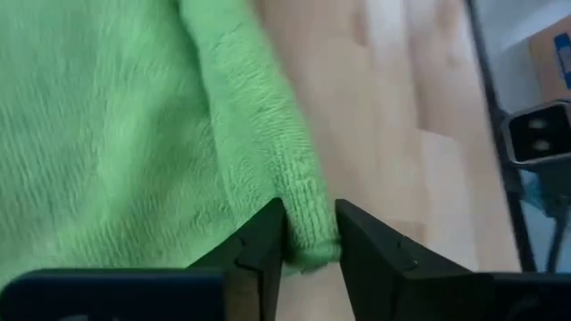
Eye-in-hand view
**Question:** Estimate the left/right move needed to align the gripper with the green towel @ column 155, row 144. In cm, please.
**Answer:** 6.3 cm to the left.

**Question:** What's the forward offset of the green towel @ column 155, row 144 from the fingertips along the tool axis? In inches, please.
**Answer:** About 0.6 in.

